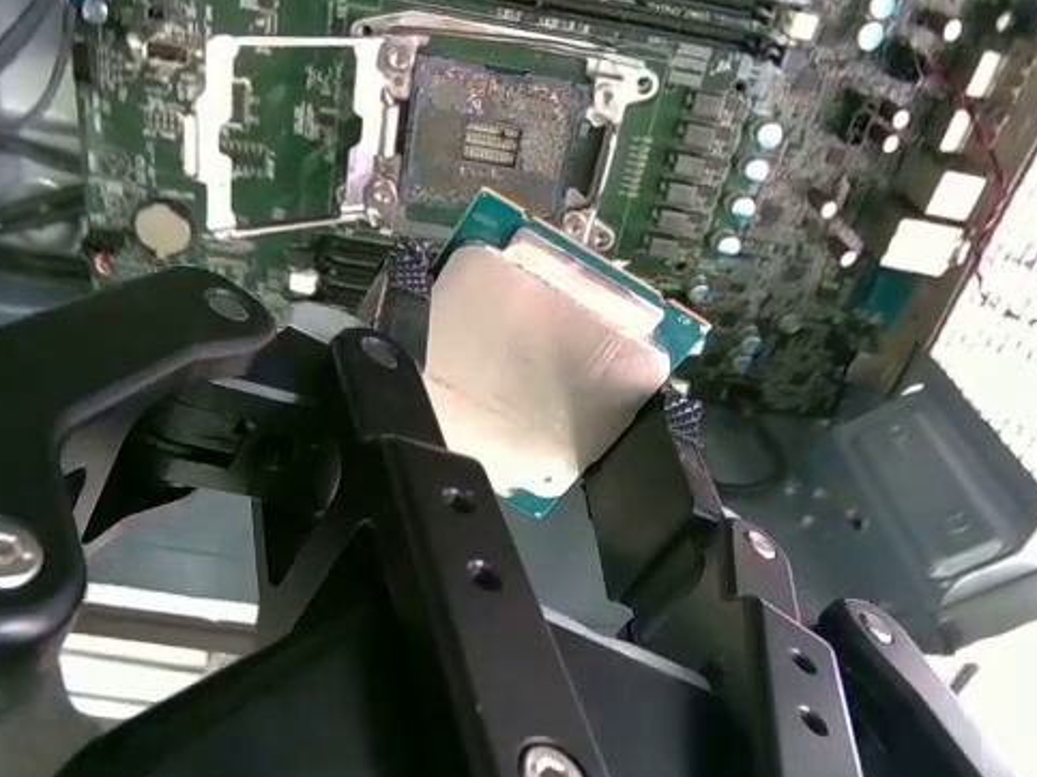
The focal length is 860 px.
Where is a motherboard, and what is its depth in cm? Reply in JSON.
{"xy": [703, 89], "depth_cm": 28.4}
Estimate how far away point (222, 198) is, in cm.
26.4
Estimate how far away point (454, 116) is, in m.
0.29
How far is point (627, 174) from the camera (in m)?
0.30
